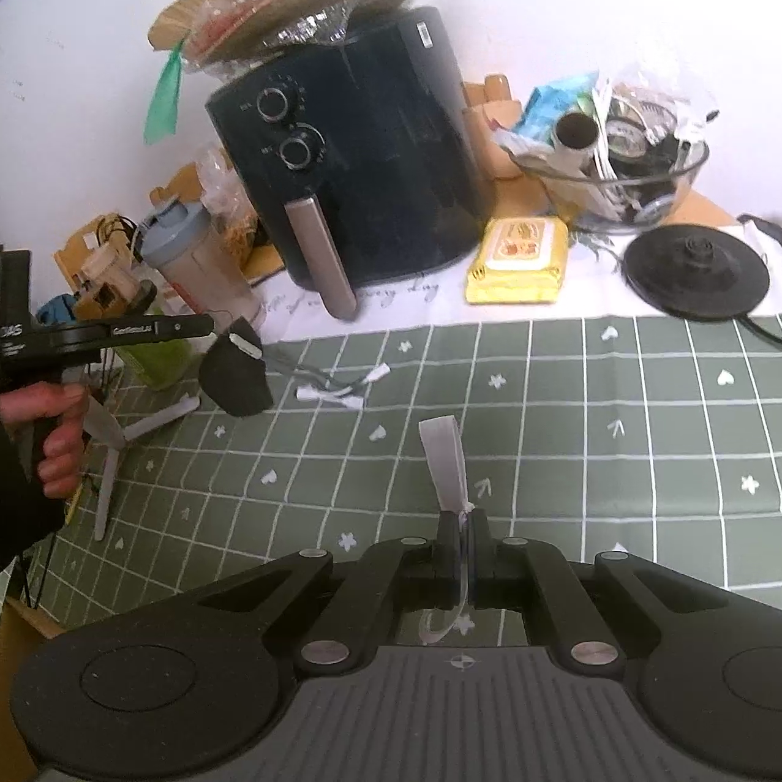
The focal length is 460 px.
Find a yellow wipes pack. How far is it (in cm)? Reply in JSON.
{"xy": [520, 262], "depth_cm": 41.4}
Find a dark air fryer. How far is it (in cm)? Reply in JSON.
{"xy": [358, 164], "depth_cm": 37.8}
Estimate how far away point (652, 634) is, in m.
0.062
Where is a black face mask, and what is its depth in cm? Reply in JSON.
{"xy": [236, 378], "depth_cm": 41.3}
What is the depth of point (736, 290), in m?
0.362
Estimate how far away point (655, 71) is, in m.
0.401
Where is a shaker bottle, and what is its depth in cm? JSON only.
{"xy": [193, 262], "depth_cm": 42.6}
